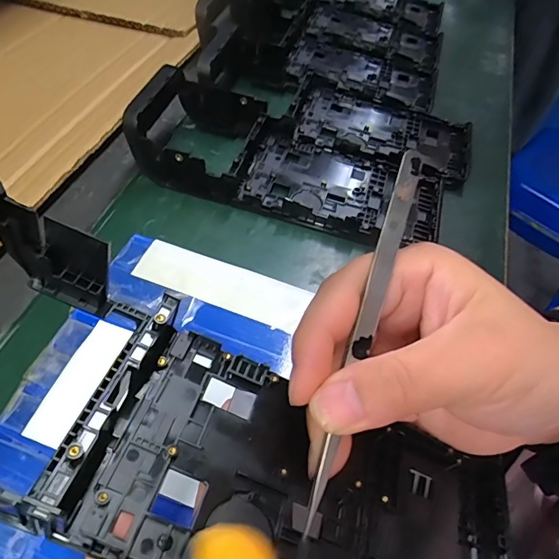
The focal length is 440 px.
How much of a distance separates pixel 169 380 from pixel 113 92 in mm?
304

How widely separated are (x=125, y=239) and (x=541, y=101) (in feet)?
2.889

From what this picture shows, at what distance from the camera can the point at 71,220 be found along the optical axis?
289 millimetres

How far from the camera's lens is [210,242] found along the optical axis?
283 mm

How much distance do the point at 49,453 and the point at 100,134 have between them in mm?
220

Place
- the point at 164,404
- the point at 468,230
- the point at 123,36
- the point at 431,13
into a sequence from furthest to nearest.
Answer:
1. the point at 431,13
2. the point at 123,36
3. the point at 468,230
4. the point at 164,404

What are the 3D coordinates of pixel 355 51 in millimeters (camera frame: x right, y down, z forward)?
(74, -221, 429)

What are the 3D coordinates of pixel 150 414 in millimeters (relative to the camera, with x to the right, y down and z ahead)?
(-42, 44, 145)

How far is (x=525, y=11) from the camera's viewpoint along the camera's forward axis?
660mm

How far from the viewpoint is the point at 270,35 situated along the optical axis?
0.438 meters

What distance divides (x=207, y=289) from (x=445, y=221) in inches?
7.32

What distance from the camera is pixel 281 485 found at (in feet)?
0.478

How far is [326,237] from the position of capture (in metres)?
0.300

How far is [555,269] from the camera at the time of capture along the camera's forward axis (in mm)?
1244

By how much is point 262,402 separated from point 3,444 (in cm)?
12.9

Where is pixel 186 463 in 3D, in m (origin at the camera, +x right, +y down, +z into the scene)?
(-0.029, 0.058, 0.140)

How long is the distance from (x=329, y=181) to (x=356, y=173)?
2.4 centimetres

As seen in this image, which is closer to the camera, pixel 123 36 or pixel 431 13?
pixel 123 36

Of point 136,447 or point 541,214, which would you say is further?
point 541,214

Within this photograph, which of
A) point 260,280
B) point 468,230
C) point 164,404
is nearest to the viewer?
point 164,404

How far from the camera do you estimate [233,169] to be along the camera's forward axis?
0.291 m

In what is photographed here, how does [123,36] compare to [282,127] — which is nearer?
[282,127]

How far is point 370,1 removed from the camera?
1.640 feet
